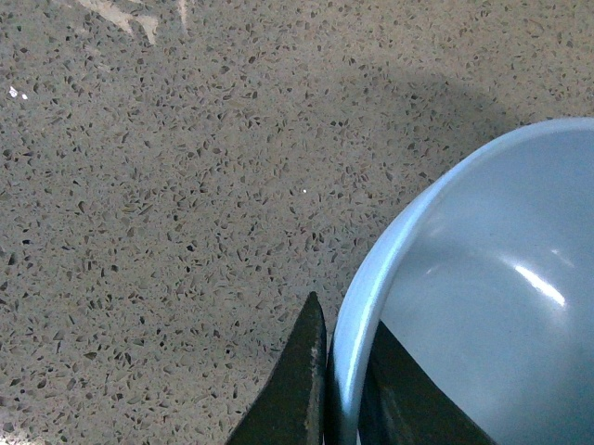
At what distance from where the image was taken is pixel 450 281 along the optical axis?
12.5 cm

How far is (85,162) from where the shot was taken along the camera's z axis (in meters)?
0.128

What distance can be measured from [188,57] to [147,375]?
11.6 centimetres

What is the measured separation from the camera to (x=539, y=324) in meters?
0.128

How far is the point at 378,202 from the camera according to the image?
142 millimetres

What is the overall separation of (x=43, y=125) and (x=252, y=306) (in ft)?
0.318

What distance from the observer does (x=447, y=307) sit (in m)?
0.125

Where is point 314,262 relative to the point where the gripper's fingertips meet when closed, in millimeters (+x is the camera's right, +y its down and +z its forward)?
(-2, -9, 34)

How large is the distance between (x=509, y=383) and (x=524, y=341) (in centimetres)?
1.5

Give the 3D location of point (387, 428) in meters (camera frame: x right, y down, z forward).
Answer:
(0.015, 0.033, 0.061)

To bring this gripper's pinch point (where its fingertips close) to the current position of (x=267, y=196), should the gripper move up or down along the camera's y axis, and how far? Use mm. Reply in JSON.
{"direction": "up", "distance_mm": 33}

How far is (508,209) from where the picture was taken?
116 mm

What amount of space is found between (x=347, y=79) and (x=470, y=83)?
0.175 ft

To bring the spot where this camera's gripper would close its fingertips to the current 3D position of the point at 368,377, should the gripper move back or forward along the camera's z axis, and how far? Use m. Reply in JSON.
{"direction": "back", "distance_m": 0.032}

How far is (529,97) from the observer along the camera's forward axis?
0.518 feet

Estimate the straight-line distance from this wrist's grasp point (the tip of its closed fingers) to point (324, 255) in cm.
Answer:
3.7

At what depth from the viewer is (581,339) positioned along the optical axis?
12.6 centimetres

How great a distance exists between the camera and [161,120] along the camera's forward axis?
0.134 m

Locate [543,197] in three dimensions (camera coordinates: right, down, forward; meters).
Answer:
(0.075, -0.009, 0.111)

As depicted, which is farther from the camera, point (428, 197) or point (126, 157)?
point (126, 157)

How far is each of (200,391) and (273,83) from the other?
11.5 centimetres

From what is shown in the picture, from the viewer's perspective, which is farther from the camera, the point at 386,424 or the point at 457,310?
the point at 457,310

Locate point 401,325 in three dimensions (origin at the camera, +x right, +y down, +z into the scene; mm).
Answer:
(34, 32, 121)

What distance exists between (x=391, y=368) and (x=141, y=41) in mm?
141

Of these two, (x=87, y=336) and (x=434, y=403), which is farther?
(x=87, y=336)
